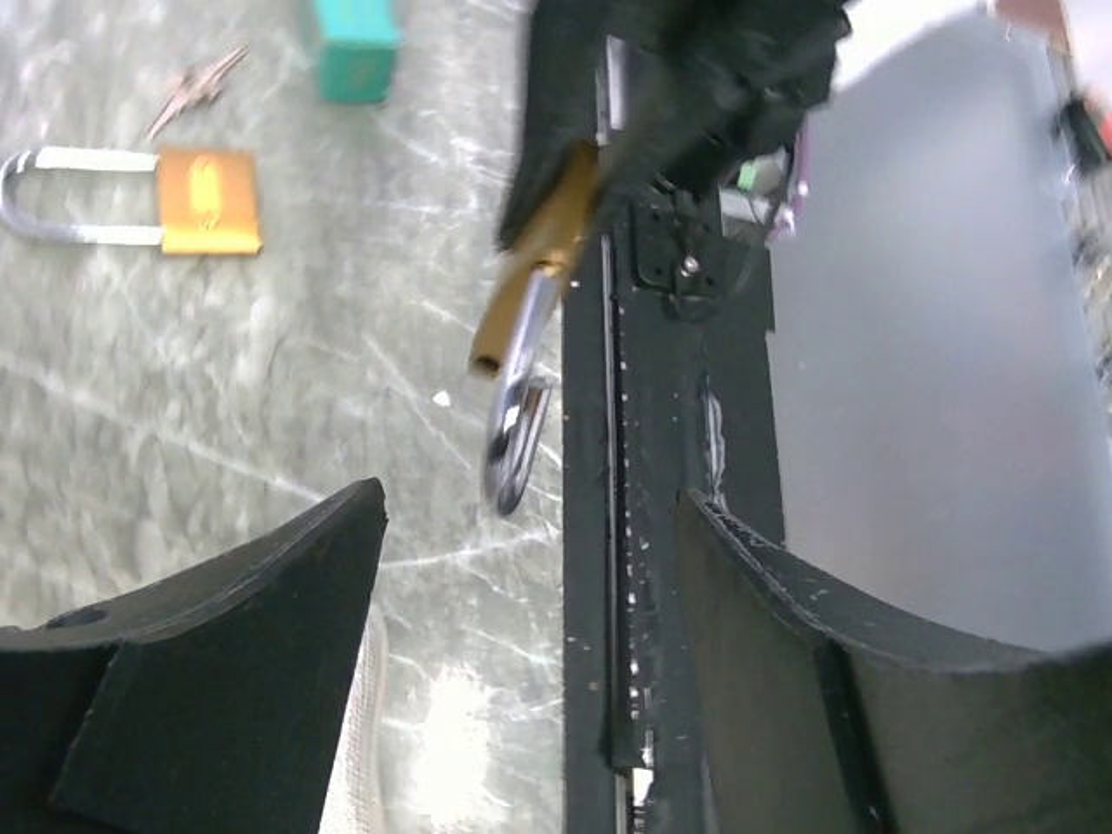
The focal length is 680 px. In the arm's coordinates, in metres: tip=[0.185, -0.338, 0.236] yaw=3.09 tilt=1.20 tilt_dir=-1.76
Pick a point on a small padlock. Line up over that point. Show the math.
Small padlock: pixel (205, 186)
Going straight down, the gripper lands at: (400, 573)
Gap right in the picture ≈ -0.116 m
Gap up in the picture ≈ 0.186 m
Picture right, in the arm's axes = (cos(yaw), sin(yaw)) = (cos(3.09), sin(3.09)) = (-0.999, 0.052)
Picture up, in the arm's axes = (-sin(yaw), cos(yaw)) = (-0.052, -0.999)
Move = gap right × picture right + gap up × picture up = -0.116 × (-0.999, 0.052) + 0.186 × (-0.052, -0.999) = (0.106, -0.192) m
Target = tip + move = (0.185, -0.338) + (0.106, -0.192) = (0.291, -0.530) m
Distance to move = √(0.106² + (-0.192)²) = 0.219 m
Already lined up (within 0.02 m)? 0.219 ≥ 0.02, so no
